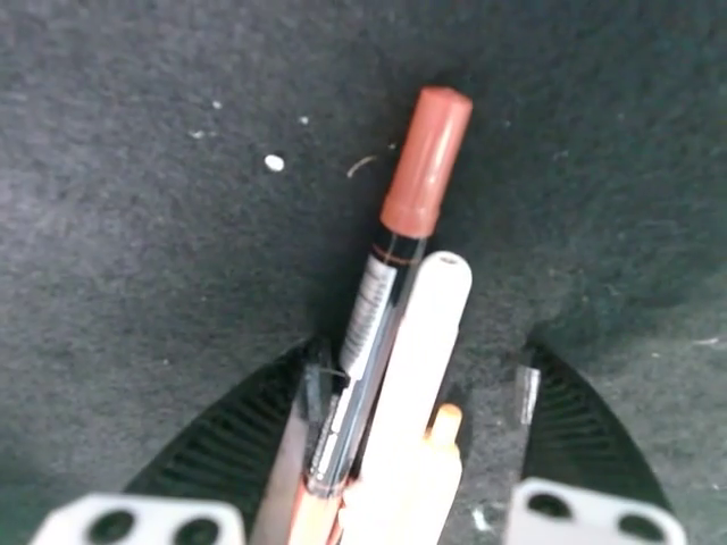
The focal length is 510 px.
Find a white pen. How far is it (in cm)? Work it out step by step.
Location: (425, 341)
Edge pixels: (388, 360), (443, 376)
Size in the image = √((443 - 388)² + (376 - 360)²) = 57 px
Real size ≈ 1.4 cm
Distance from the camera = focal length × real size / size in the image = 510 × 1.4 / 57 = 12.5 cm
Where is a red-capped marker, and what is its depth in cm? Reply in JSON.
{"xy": [416, 193], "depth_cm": 10.3}
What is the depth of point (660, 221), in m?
0.113
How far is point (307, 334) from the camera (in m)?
0.130
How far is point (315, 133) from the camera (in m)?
0.105
